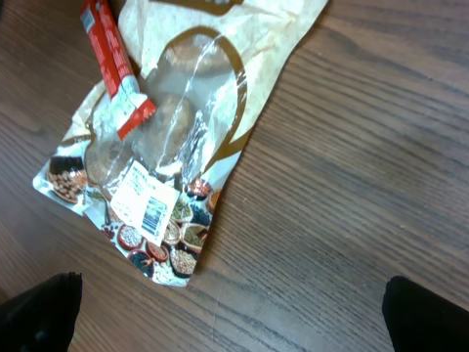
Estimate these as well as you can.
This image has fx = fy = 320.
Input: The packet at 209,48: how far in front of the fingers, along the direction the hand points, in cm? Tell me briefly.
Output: Estimated 12.6 cm.
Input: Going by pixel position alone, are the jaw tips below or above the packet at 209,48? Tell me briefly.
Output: In the shot, the jaw tips are below the packet at 209,48.
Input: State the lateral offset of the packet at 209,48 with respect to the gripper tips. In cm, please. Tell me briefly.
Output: Should be 1.5 cm left.
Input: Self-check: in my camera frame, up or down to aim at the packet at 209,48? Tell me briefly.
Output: Should be up.
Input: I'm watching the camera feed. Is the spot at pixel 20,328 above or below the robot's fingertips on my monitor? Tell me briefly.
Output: The spot at pixel 20,328 appears below the robot's fingertips in the image.
